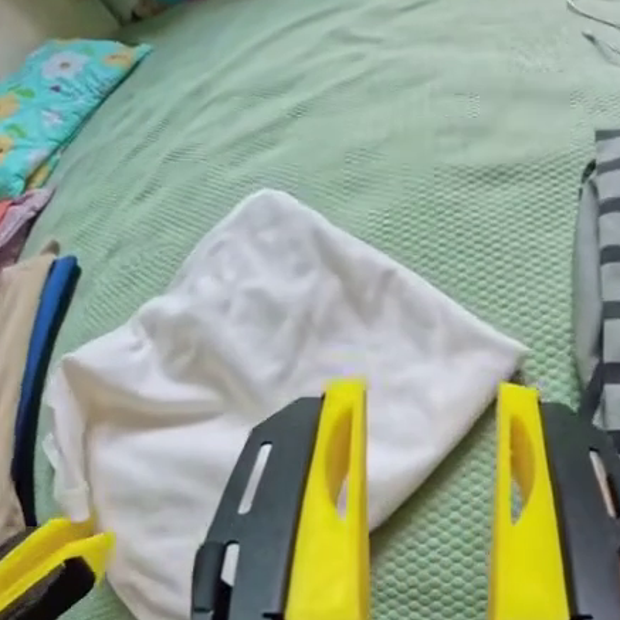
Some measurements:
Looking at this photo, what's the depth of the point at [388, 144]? Around 31.5 centimetres.
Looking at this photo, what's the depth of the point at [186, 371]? Around 26.1 centimetres.
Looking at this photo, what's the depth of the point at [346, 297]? Around 24.2 centimetres.
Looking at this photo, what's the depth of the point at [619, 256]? Around 16.0 centimetres.
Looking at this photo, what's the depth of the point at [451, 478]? Around 17.6 centimetres.
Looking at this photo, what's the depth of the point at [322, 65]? Around 44.5 centimetres.
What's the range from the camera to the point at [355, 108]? Around 36.3 centimetres.
